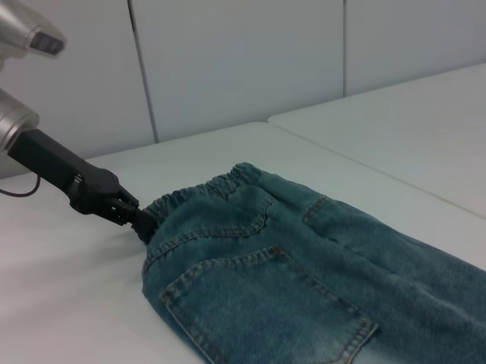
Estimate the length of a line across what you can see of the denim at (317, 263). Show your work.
True size ≈ 26.6 cm
Opposite edges: (144, 263), (466, 263)
Size in the image = 466 − 144 = 322 px
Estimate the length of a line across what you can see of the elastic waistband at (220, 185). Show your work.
True size ≈ 12.5 cm
Opposite edges: (153, 215), (259, 169)
Size in the image = √((259 − 153)² + (215 − 169)²) = 116 px
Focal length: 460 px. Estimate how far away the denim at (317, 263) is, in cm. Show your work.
Distance = focal length × true size / size in the image = 460 × 26.6 / 322 = 38.0 cm
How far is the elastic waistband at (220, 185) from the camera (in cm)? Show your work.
Distance = focal length × true size / size in the image = 460 × 12.5 / 116 = 49.6 cm
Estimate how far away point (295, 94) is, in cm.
88.5
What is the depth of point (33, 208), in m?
0.59
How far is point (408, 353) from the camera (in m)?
0.31
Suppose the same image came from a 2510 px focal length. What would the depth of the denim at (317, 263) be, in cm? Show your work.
Distance = focal length × true size / size in the image = 2510 × 26.6 / 322 = 207.3 cm
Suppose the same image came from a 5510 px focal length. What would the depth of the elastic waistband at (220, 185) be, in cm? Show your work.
Distance = focal length × true size / size in the image = 5510 × 12.5 / 116 = 593.8 cm
